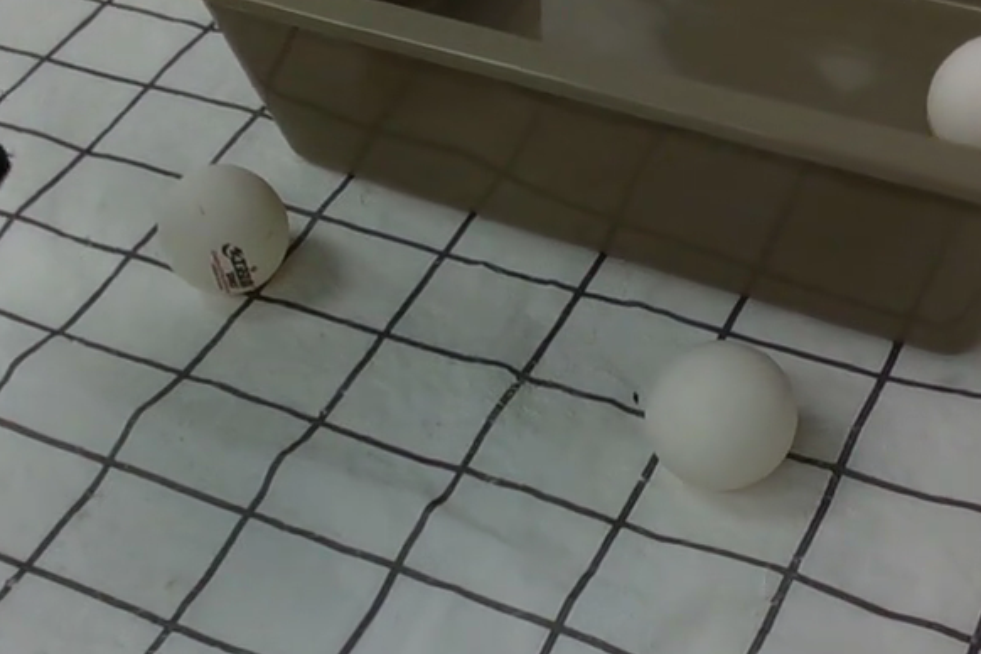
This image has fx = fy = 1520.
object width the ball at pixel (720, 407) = 39 millimetres
